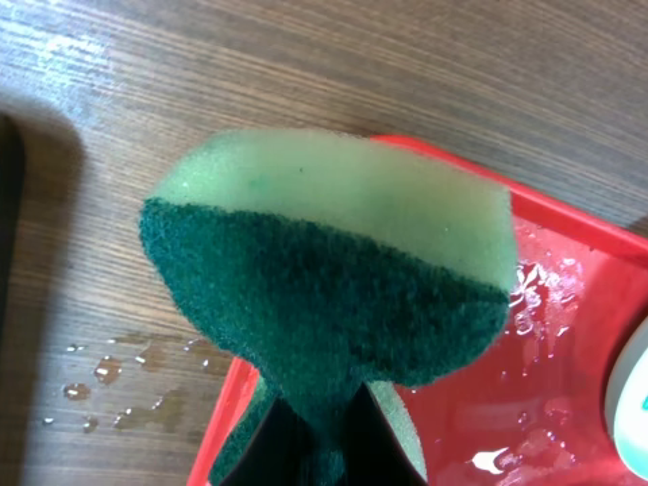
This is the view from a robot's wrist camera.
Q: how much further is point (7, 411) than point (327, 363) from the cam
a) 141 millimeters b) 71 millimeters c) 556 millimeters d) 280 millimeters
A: a
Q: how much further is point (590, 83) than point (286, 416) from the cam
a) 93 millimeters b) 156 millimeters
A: b
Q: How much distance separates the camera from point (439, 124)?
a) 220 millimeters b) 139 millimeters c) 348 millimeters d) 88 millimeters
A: a
